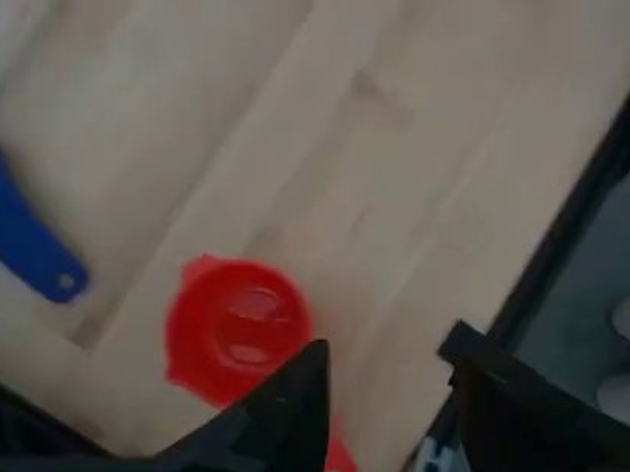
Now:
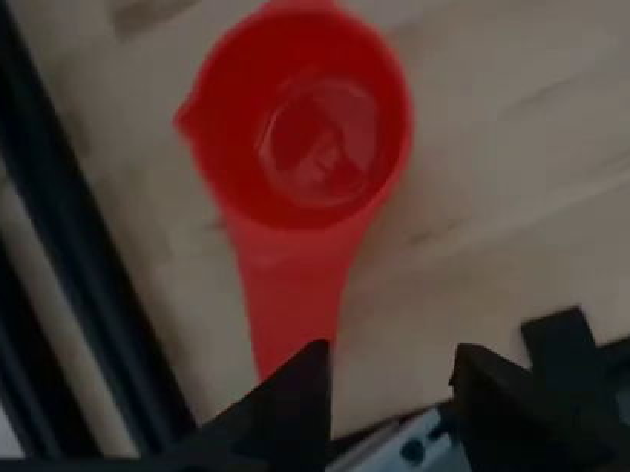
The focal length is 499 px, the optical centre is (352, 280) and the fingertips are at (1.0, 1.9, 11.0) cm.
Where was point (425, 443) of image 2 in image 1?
[435, 462]
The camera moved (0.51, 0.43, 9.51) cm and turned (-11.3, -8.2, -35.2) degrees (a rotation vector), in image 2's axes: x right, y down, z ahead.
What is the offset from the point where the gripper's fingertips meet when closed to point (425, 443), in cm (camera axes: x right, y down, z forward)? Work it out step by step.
Same point in image 1: (435, 462)
Lens distortion: small
Corrected for the turn = (435, 462) rotated by (11.3, 8.2, 35.2) degrees = (411, 399)
Disparity in y = 399 − 443 = -44 px
Pixels from centre = 399 − 280 = 119 px
Depth = (focal length × move down − pixels from centre × move ahead) / disparity = (499 × 0.43 − 119 × 9.51) / (-44) = (214.57 − 1131.69) / (-44) = -917.12 / (-44) = 20.8 cm
Right of the camera = (x − centre x) × depth / focal length = (425 − 352) × 20.8 / 499 = 3.0 cm
Down from the camera = (y − centre y) × depth / focal length = (443 − 280) × 20.8 / 499 = 6.8 cm
Offset = (right, down, depth) − fingertips = (3.0, 6.8, 20.8) − (1.0, 1.9, 11.0) = (2.0, 4.9, 9.8) cm
Would closing now pinch that exact spot? no
